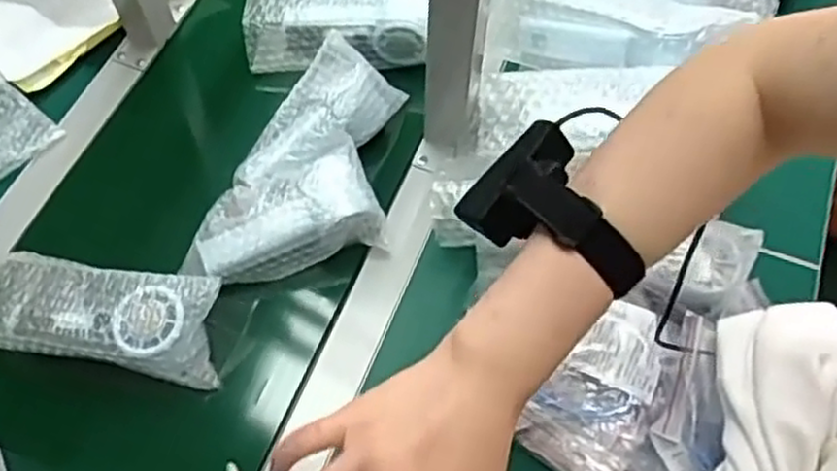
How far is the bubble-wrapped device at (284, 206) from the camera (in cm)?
62.7
